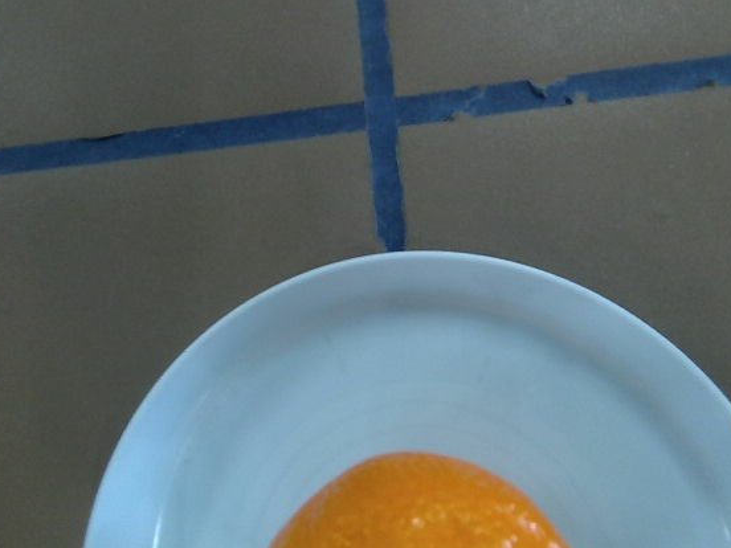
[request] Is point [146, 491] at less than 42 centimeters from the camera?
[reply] yep
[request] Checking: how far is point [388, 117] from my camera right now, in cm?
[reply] approx. 19 centimeters
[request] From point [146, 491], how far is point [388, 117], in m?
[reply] approx. 0.14 meters
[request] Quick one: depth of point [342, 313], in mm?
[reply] approx. 179 millimeters
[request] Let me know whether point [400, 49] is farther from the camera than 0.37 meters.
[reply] nope
